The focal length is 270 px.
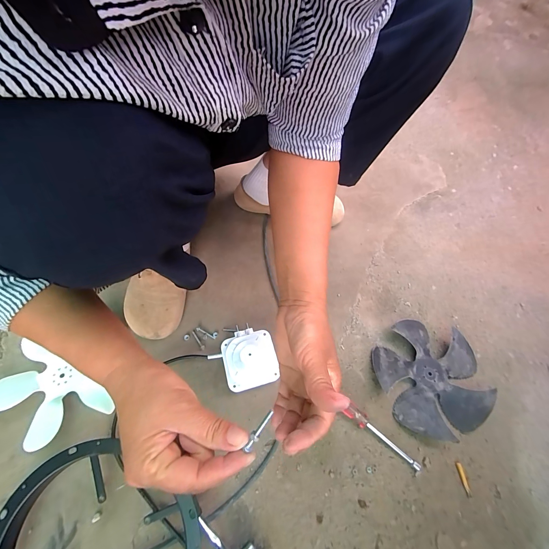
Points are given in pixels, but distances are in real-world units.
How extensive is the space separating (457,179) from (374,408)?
63.2 centimetres

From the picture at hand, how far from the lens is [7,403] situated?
1.264 ft

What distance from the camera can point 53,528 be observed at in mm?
349

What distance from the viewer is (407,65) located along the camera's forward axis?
0.895 feet

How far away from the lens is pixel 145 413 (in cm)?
20.4

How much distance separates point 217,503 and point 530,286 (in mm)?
717

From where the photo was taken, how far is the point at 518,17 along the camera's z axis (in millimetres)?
1194

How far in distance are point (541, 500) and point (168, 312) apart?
63.8 cm

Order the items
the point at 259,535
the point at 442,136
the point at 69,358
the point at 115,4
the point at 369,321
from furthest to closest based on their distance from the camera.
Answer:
the point at 442,136 → the point at 369,321 → the point at 259,535 → the point at 69,358 → the point at 115,4

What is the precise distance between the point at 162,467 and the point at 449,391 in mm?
457

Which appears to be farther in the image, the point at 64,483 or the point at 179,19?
the point at 64,483

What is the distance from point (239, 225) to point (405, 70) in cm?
40.5

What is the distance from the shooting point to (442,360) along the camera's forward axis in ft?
1.55

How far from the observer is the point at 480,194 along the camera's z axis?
2.289 ft

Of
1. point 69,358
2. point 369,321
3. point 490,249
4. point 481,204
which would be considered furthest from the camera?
point 481,204

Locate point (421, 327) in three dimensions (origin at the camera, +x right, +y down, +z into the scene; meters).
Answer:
(0.280, 0.101, 0.513)

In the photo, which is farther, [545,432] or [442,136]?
[442,136]

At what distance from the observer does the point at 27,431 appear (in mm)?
391

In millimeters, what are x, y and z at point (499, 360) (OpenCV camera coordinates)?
(411, 157, 491)

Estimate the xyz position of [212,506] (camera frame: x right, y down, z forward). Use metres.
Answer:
(-0.086, 0.322, 0.373)

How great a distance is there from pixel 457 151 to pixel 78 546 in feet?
3.70

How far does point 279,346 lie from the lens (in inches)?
11.61

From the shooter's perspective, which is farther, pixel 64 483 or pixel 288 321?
pixel 64 483
